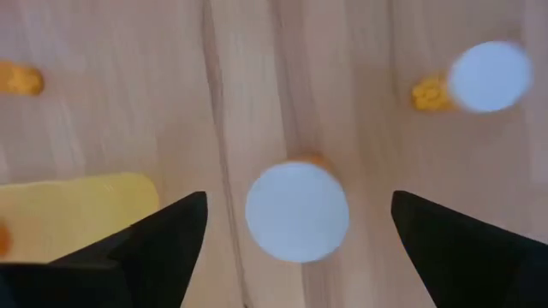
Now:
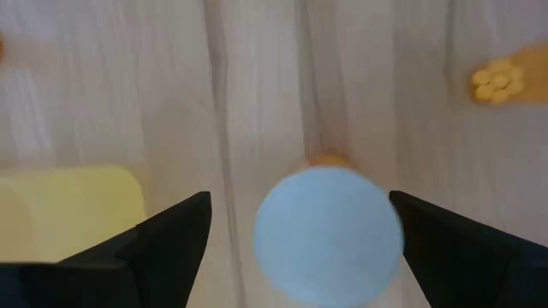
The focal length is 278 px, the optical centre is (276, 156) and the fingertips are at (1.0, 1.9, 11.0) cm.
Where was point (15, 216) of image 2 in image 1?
[52, 218]
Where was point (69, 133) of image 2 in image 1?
[97, 147]
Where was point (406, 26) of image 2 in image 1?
[359, 50]
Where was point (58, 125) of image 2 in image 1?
[88, 141]
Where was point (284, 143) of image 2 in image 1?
[270, 147]
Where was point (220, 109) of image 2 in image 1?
[218, 123]
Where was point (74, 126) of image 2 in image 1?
[101, 141]
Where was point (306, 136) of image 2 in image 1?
[287, 140]
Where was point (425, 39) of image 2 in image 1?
[374, 59]
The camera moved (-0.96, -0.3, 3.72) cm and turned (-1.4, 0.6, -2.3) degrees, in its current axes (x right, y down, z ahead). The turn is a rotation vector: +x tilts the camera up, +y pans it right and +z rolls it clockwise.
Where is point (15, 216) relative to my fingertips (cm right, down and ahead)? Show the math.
Same point in image 1: (52, 218)
Lens distortion: small
With the camera's turn undone = (52, 218) rotated by (1.4, -0.6, 2.3) degrees = (46, 202)
Disparity in x = 46 − 15 = 31 px
Pixels from centre = 46 − 276 = -230 px
Depth = (focal length × move right − pixels from centre × move ahead) / disparity = (278 × (-0.96) − (-230) × 3.72) / 31 = (-266.88 − (-855.6)) / 31 = 588.72 / 31 = 19.0 cm
Right of the camera ≈ -18.0 cm
Down from the camera ≈ 4.1 cm
Offset = (right, down, depth) − fingertips = (-18.0, 4.1, 19.0) − (1.0, 1.9, 11.0) = (-19.0, 2.2, 8.0) cm
Between the fingers? no
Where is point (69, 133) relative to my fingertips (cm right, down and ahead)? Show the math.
Same point in image 1: (97, 147)
Lens distortion: small
With the camera's turn undone = (97, 147) rotated by (1.4, -0.6, 2.3) degrees = (93, 133)
Disparity in x = 93 − 69 = 24 px
Pixels from centre = 93 − 276 = -183 px
Depth = (focal length × move right − pixels from centre × move ahead) / disparity = (278 × (-0.96) − (-183) × 3.72) / 24 = (-266.88 − (-680.76)) / 24 = 413.88 / 24 = 17.2 cm
Right of the camera = (x − centre x) × depth / focal length = (69 − 276) × 17.2 / 278 = -12.8 cm
Down from the camera = (y − centre y) × depth / focal length = (133 − 156) × 17.2 / 278 = -1.4 cm
Offset = (right, down, depth) − fingertips = (-12.8, -1.4, 17.2) − (1.0, 1.9, 11.0) = (-13.8, -3.3, 6.2) cm
Between the fingers? no
